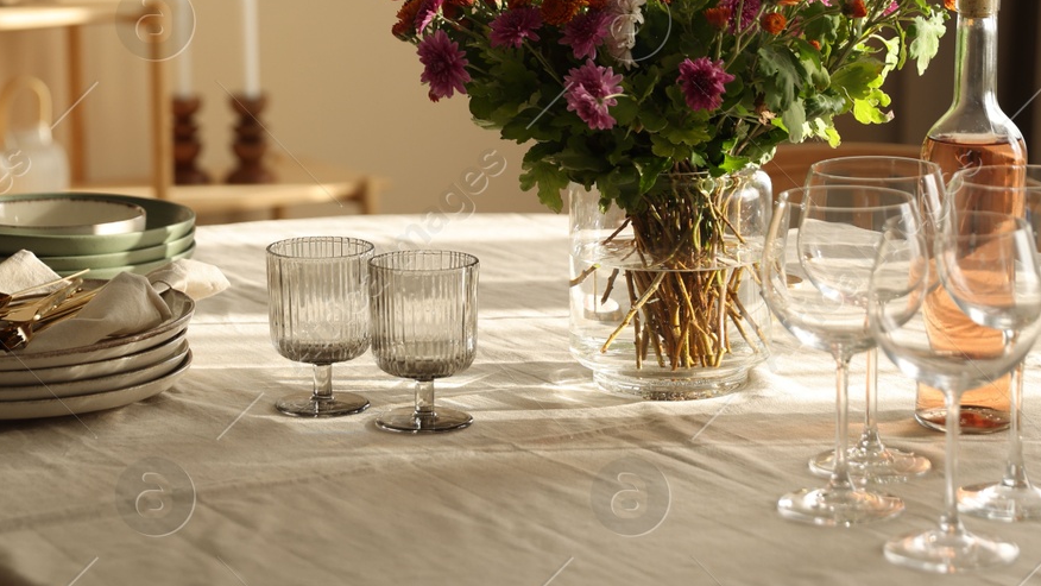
the bouquet of chrysanthemum @ <674, 48> vs the wine glass @ <964, 358> closest:
The wine glass.
camera range to the white plate @ <8, 360>:
192 cm.
sensor-to-folded white napkin @ <31, 275> distance:
213 cm.
the glass wine bottle @ <960, 151> distance from viewpoint:
192 cm.
point <58, 392> depth value:
193 cm.
depth to point <813, 112>:
197 cm.
sensor-to-point <151, 344> distance:
197 cm.
